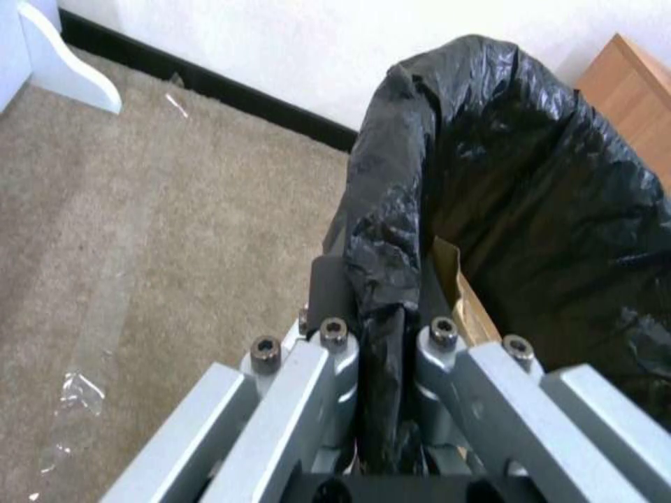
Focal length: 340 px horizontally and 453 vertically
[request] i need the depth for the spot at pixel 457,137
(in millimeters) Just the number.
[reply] 159
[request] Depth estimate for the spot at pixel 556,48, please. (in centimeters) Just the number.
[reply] 70.8
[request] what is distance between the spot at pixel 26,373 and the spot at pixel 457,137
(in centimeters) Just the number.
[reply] 53.2
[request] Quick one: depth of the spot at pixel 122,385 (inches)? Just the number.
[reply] 17.8
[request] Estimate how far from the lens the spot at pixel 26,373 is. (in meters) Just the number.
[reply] 0.420
